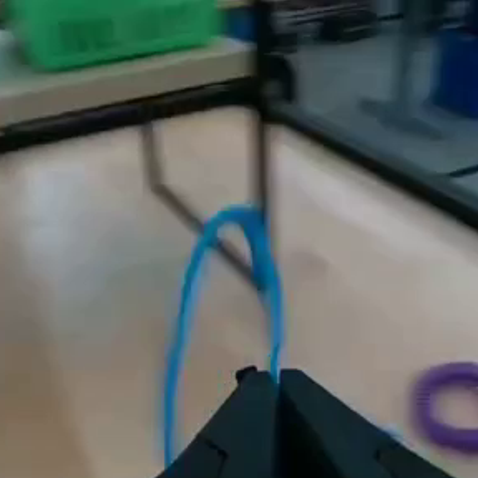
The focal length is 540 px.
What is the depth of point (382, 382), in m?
0.273
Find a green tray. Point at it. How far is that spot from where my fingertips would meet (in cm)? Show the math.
Where the fingertips would meet: pixel (271, 390), depth: about 10.9 cm
Green tray: pixel (78, 32), depth: about 23.6 cm
Ahead = object depth - fingertip depth = 23.6 - 10.9 = 12.7 cm
Right of the fingertips: about -7.3 cm
Down from the fingertips: about -13.7 cm
Distance = sqrt(ahead^2 + right^2 + down^2) = sqrt(12.7^2 + (-7.3)^2 + (-13.7)^2) = 20.1 cm
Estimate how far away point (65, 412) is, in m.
0.276
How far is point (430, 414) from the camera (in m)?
0.251
